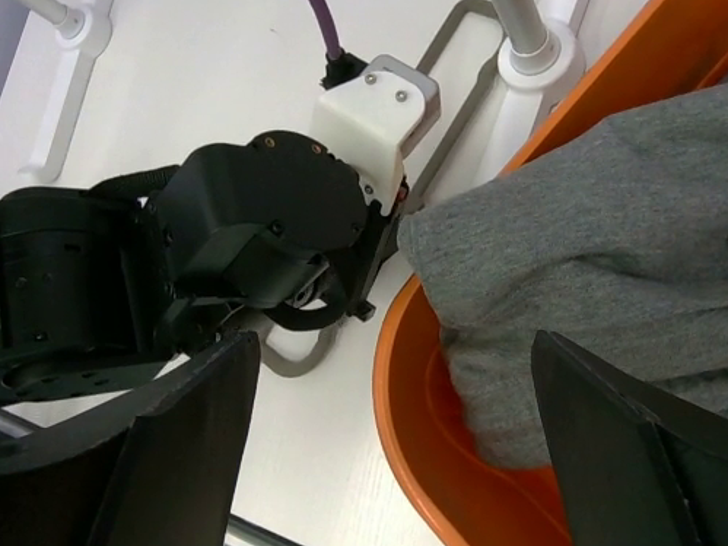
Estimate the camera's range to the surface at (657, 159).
Roughly 0.206 meters from the viewpoint.

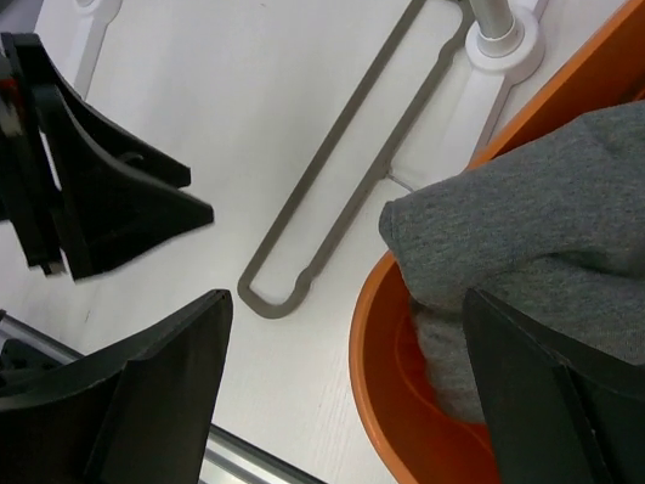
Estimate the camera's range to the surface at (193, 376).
Roughly 0.116 meters from the viewpoint.

